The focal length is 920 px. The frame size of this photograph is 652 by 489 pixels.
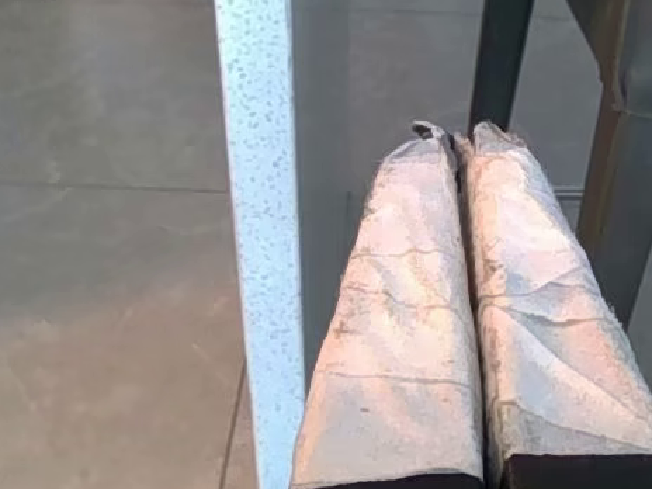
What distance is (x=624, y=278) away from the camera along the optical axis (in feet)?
1.751

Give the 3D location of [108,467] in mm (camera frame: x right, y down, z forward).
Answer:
(-215, 222, 927)

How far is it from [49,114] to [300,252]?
974 mm

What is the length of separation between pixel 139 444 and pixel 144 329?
0.539 feet

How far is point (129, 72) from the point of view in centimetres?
154.1

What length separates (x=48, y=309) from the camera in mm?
1097

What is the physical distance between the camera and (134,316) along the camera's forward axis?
108.8cm

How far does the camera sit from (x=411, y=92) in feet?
4.901

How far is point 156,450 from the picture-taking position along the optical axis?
3.088ft

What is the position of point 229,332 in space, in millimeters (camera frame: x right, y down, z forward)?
(-110, 102, 1073)

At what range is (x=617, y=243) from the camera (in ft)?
1.697

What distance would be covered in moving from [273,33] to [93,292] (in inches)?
28.09

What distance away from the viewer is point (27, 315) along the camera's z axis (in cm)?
109.3

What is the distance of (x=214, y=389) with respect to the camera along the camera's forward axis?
39.46 inches

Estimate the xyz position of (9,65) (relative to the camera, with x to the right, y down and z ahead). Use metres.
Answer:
(-0.533, -0.303, 1.556)
